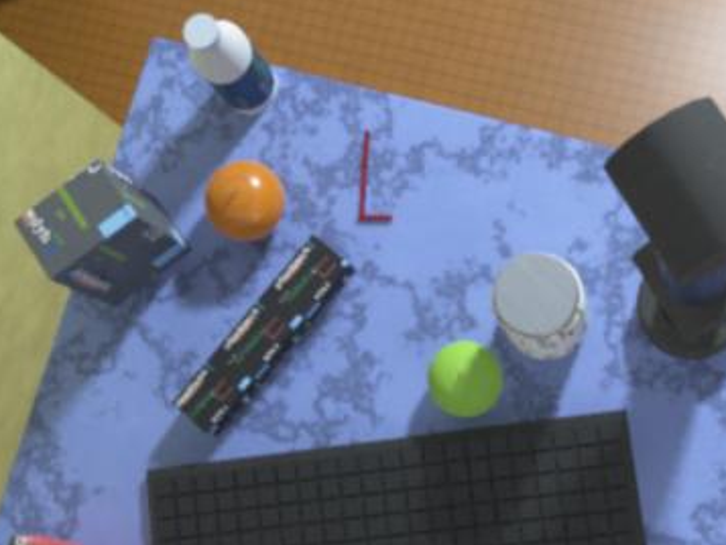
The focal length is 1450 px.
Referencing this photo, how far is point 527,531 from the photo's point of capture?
1247mm

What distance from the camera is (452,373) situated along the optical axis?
1.24 meters

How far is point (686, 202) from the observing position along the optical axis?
0.76m

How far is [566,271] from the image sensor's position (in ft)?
3.78

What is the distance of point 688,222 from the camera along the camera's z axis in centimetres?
76.3

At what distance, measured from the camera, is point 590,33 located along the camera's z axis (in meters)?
2.29

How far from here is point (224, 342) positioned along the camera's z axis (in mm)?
1303

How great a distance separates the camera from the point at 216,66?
4.104ft

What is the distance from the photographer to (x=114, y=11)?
2444 millimetres
